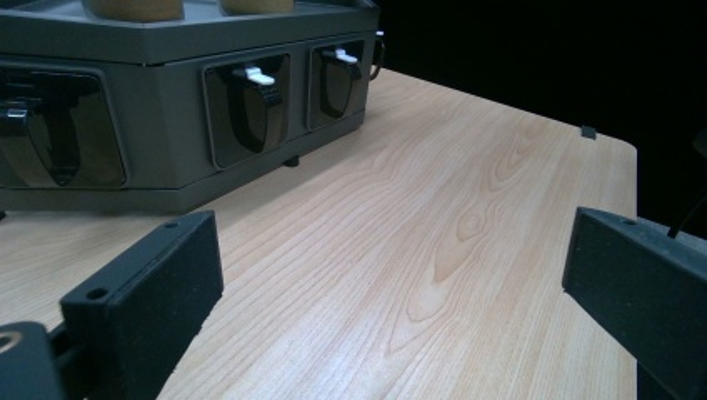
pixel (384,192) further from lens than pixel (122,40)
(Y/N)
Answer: Y
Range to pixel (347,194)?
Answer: around 35.1 cm
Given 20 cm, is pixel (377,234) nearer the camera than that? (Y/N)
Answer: N
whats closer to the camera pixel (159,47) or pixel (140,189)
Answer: pixel (159,47)
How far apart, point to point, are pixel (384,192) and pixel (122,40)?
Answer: around 23.8 cm
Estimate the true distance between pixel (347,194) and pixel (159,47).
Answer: around 19.2 cm
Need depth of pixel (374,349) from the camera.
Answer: around 22.0 cm
